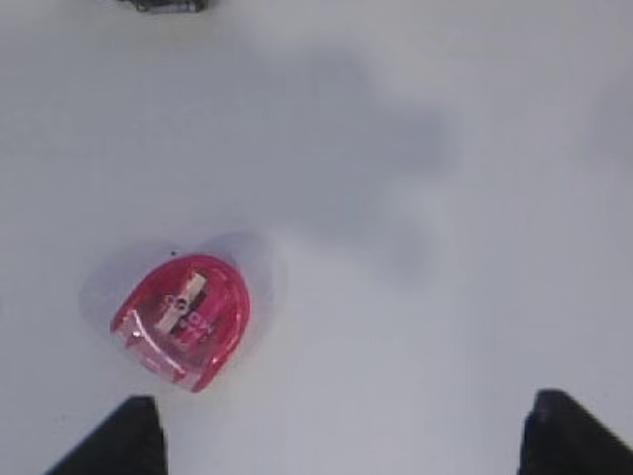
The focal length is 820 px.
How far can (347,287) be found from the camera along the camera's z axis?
273mm

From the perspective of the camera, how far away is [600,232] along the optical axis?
275 millimetres

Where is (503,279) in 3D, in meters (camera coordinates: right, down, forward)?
(0.064, 0.014, 0.275)

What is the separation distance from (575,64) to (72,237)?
0.581 ft

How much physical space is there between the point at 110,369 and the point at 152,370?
20 mm

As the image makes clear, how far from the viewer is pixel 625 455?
0.314 feet

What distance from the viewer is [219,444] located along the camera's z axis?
0.273m

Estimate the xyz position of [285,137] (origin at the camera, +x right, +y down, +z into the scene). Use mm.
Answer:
(-10, -33, 273)

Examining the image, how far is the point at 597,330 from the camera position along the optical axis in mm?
275

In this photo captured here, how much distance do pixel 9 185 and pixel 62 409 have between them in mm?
75

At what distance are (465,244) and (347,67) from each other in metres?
0.071

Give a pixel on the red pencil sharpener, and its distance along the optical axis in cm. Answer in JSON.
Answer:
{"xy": [182, 322], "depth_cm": 25.7}

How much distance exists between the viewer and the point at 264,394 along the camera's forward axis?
27.3 cm

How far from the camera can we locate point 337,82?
10.74 inches

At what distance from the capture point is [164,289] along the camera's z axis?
0.845 feet
